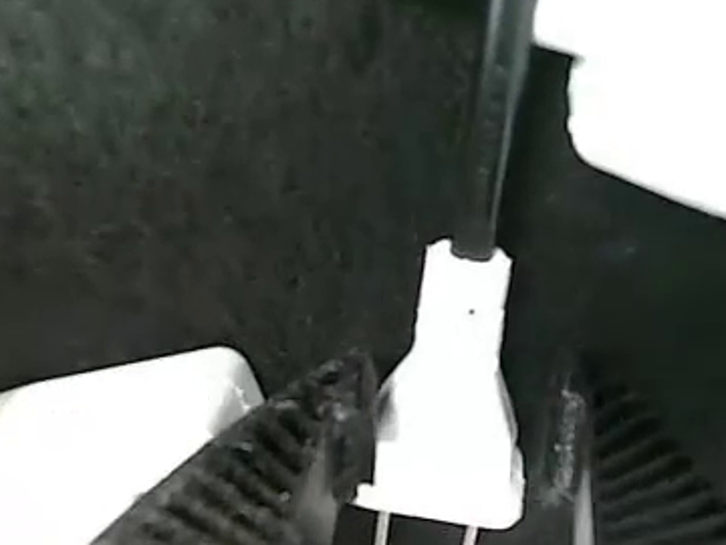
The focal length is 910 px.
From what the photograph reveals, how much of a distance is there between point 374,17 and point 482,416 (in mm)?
51

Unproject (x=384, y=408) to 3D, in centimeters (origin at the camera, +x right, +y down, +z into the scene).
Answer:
(0.3, 1.8, 12.1)

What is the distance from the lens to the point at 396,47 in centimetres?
10.8

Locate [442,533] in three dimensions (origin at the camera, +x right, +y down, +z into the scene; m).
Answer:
(0.012, 0.040, 0.141)

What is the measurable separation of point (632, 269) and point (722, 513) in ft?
0.111

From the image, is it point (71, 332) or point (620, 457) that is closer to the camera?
point (620, 457)

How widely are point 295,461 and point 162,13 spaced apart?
0.180 ft

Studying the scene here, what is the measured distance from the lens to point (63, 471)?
4.80 inches

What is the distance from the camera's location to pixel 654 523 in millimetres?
95

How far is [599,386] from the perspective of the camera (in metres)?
0.118

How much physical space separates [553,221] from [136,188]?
54 millimetres

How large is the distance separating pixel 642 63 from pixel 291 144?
0.045m

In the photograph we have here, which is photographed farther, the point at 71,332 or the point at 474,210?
the point at 71,332

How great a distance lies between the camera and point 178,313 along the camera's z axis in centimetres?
12.8

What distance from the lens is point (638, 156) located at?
3.65 inches

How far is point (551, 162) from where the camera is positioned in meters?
0.111

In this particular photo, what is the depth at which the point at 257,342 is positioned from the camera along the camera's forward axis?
0.423 ft

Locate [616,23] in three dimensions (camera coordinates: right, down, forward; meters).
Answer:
(0.025, -0.024, 0.088)

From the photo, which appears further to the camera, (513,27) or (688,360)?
(688,360)

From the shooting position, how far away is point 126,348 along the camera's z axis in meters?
0.132

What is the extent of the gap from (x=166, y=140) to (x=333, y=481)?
0.157ft
